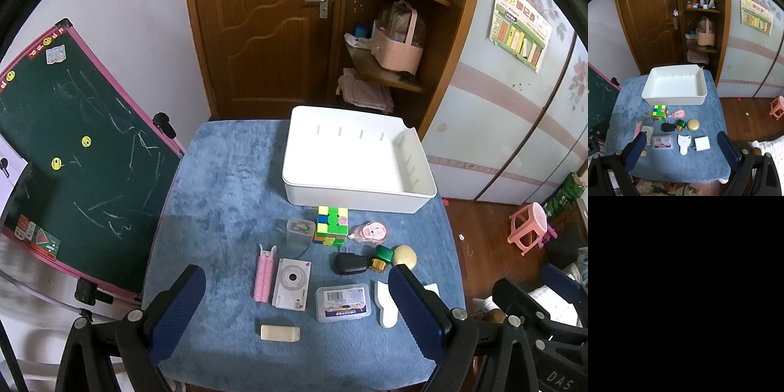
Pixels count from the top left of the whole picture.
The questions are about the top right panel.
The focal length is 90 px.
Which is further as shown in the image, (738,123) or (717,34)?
(738,123)

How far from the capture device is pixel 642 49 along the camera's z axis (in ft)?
4.127

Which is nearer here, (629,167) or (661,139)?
(629,167)

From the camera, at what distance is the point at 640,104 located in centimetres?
49.3

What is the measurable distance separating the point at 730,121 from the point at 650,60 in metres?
1.564

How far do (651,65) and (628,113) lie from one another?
130.1 cm

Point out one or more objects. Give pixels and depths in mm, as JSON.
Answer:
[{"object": "cube", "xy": [660, 113], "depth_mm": 394}, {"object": "white tray", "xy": [650, 99], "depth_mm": 421}]

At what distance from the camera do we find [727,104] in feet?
4.061

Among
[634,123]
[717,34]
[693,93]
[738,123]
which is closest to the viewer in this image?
[634,123]

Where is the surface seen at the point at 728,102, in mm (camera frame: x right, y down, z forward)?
(616, 59, 1255)

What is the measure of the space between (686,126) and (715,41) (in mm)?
852

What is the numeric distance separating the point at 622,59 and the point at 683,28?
3.152 feet

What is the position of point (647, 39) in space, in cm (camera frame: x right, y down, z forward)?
(-56.5, -90.2, 112.7)

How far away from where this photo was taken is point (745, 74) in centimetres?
93.0

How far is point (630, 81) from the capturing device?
2.047 ft

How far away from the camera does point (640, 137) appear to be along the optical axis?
0.293 feet

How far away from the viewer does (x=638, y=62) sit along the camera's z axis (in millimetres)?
1427

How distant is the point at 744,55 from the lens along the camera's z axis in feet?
2.379
